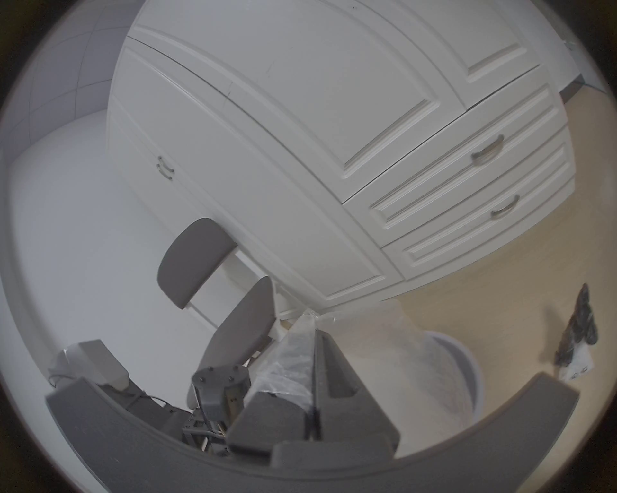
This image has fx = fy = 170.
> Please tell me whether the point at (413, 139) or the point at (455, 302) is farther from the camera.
point at (455, 302)
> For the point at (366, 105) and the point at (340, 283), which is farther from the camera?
point at (340, 283)
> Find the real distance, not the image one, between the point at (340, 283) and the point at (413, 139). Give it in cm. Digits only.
53.3
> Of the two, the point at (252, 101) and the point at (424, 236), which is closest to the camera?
point at (252, 101)
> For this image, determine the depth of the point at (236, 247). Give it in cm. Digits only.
63.5
